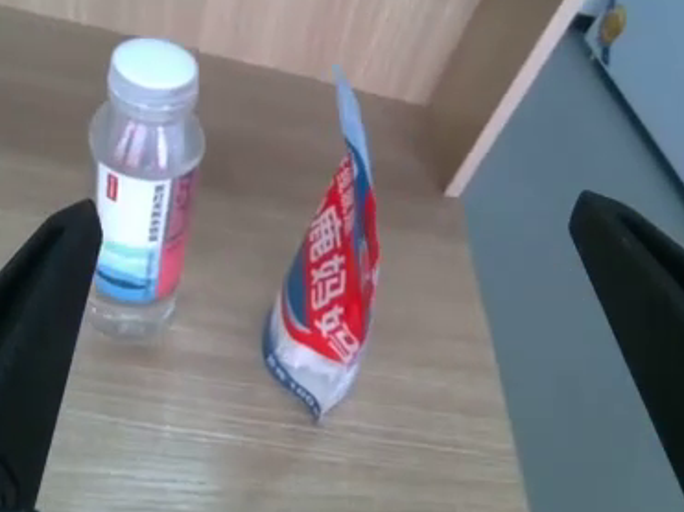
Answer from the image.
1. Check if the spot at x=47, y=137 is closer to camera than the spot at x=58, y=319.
Nope.
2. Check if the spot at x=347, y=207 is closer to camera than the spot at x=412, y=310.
Yep.
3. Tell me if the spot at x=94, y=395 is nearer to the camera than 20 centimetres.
Nope.
